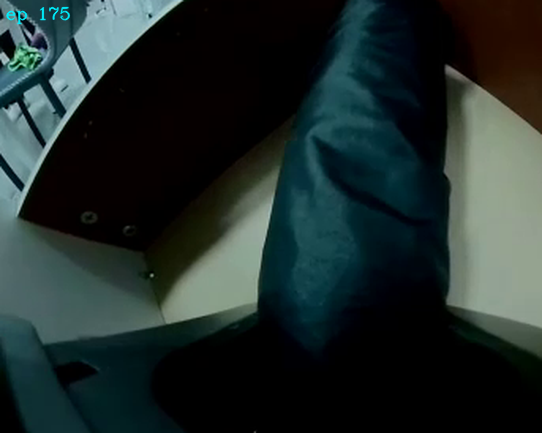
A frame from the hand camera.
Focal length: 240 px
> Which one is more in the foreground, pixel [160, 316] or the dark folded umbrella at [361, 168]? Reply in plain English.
Between the dark folded umbrella at [361, 168] and pixel [160, 316], the nearer to the camera turns out to be the dark folded umbrella at [361, 168].
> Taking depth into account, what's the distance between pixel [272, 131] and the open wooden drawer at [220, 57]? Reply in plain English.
Pixel [272, 131] and the open wooden drawer at [220, 57] sit about 6.7 cm from each other.
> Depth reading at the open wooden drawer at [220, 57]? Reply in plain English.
The estimated depth of the open wooden drawer at [220, 57] from the camera is 11.7 cm.
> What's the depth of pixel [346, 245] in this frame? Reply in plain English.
The distance between the camera and pixel [346, 245] comes out to 8.3 cm.
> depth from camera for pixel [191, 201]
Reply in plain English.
Pixel [191, 201] appears at a camera distance of 19.1 cm.
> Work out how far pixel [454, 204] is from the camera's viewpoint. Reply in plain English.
The distance from the camera to pixel [454, 204] is 9.7 cm.
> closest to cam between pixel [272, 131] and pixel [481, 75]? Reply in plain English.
Out of pixel [272, 131] and pixel [481, 75], closest to the camera is pixel [481, 75].
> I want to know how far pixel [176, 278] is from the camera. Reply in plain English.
Pixel [176, 278] appears at a camera distance of 18.1 cm.
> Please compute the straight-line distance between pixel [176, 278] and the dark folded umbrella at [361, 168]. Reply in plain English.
The 3D distance between pixel [176, 278] and the dark folded umbrella at [361, 168] comes to 15.3 cm.
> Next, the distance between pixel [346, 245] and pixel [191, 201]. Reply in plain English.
The real-world distance between pixel [346, 245] and pixel [191, 201] is approximately 14.0 cm.
